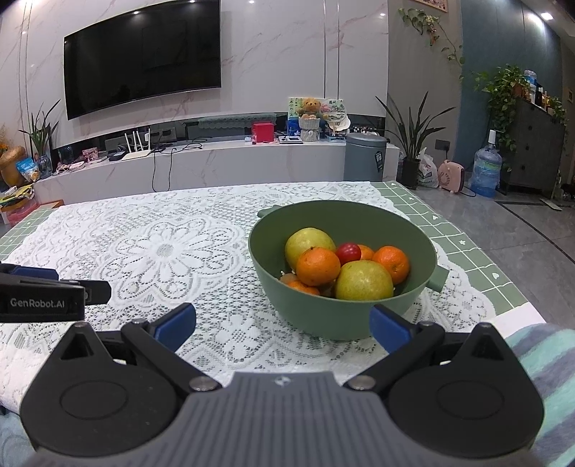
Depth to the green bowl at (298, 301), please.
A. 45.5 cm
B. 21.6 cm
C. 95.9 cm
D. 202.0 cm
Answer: B
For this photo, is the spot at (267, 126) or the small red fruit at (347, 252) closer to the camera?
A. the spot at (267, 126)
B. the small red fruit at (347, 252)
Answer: B
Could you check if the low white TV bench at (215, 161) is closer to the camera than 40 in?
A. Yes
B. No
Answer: B
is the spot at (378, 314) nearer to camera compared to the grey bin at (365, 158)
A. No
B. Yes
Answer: B
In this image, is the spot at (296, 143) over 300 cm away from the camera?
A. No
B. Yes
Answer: A
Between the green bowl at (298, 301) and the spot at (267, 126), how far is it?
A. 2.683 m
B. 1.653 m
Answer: B
